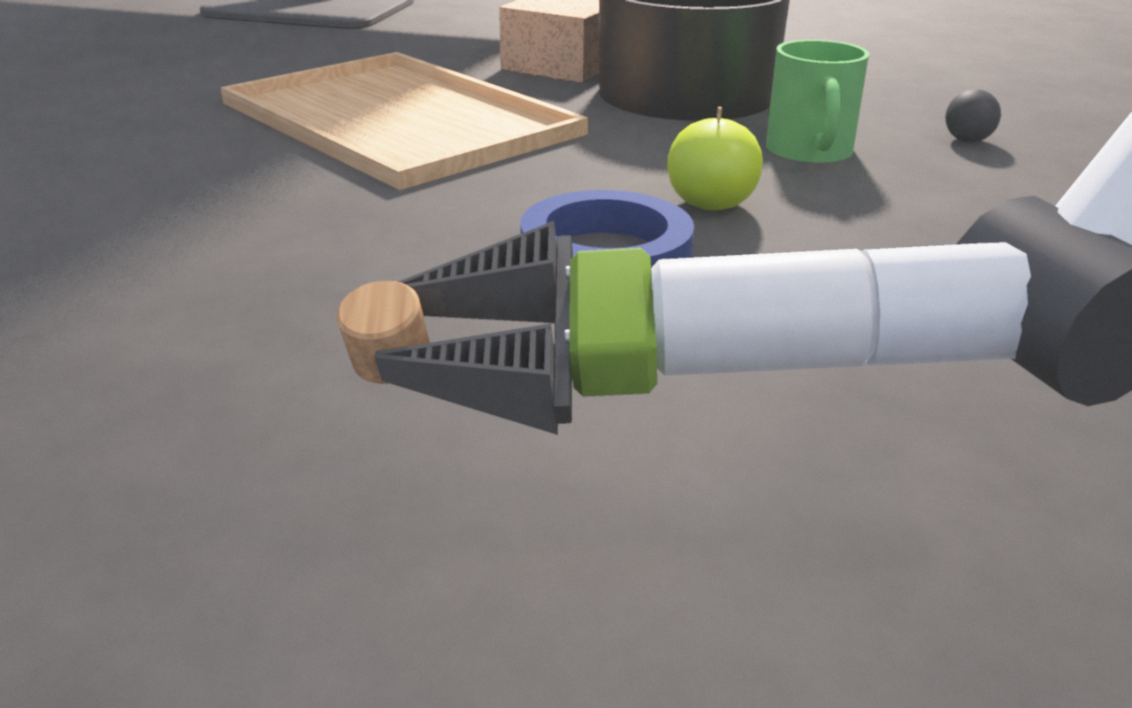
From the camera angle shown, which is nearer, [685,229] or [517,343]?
[517,343]

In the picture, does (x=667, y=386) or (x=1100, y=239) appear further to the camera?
(x=667, y=386)

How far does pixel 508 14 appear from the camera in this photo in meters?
0.981

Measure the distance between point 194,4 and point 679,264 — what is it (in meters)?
1.091

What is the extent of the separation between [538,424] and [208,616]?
0.466 ft

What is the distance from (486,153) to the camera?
2.555 ft

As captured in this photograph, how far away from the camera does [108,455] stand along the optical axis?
0.458 meters

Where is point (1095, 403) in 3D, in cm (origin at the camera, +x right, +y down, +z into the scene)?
(18.7, 1.7, 35.8)

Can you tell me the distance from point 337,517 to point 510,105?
559 millimetres

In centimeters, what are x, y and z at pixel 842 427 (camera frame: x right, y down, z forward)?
(13.2, 3.5, 48.3)

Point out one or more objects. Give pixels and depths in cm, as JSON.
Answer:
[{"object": "mug", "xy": [816, 100], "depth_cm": 76.9}, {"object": "box", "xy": [550, 38], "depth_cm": 97.1}]

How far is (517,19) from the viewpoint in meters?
0.978

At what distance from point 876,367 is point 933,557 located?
5.76 inches

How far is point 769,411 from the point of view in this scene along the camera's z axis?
49.4 centimetres

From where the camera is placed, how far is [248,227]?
676 millimetres

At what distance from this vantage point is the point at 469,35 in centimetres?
113.1

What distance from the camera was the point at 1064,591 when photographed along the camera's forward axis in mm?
390

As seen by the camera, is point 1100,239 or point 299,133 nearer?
point 1100,239
